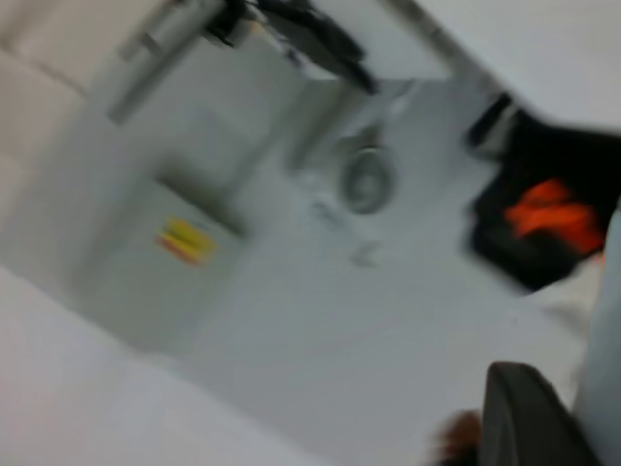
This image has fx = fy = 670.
The extra depth of the spot at (180, 278) over the spot at (422, 65) is 2.12m.
The spot at (365, 403) appears at a camera distance of 3.47m.
Checking the spot at (136, 464) against the spot at (37, 90), the farther from the camera turns out to be the spot at (136, 464).
In camera coordinates, the spot at (219, 444) has a depth of 3.52m.
The spot at (365, 403) lies at a distance from the spot at (136, 464) of about 1.22m.
